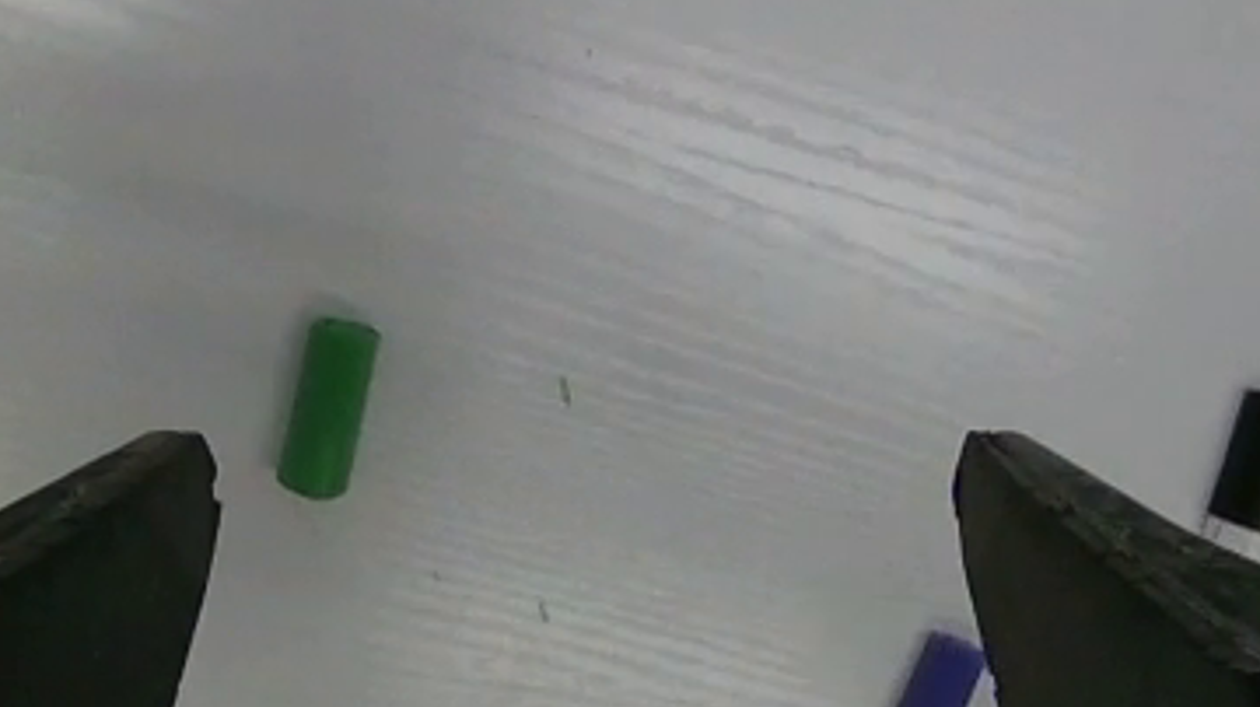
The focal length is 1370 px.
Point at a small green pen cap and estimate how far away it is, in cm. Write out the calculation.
Pixel: (341, 348)
Opposite edges: (308, 494), (348, 320)
Apparent size = √((348 − 308)² + (494 − 320)²) = 179 px
True size ≈ 3.1 cm
Depth = focal length × true size / apparent size = 1370 × 3.1 / 179 = 23.7 cm
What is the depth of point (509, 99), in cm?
24.3
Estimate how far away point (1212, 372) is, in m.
0.298
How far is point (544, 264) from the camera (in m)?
0.250
